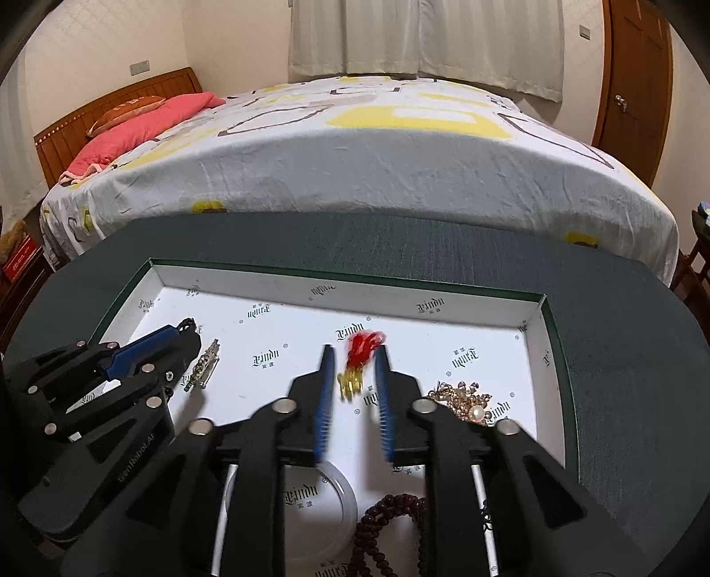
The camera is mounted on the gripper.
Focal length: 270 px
What's the range from the camera to point (550, 267)?
Approximately 0.237 meters
how far is point (462, 395) from point (147, 318) in real life
Approximately 0.267 meters
depth from camera for point (147, 318)
Approximately 0.201 meters
What is the depth value of point (585, 223)?
Approximately 0.271 meters
